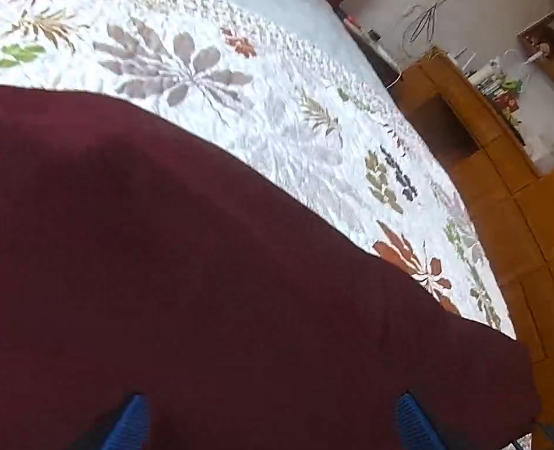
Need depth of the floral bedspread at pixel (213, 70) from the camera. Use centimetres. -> 34.3 cm
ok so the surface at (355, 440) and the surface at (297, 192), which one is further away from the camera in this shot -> the surface at (297, 192)
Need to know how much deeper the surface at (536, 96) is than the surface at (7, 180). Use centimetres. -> 182.3 cm
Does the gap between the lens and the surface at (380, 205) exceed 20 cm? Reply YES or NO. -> YES
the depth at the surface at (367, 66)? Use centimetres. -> 106.6 cm
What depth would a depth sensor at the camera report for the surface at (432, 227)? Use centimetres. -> 47.4 cm
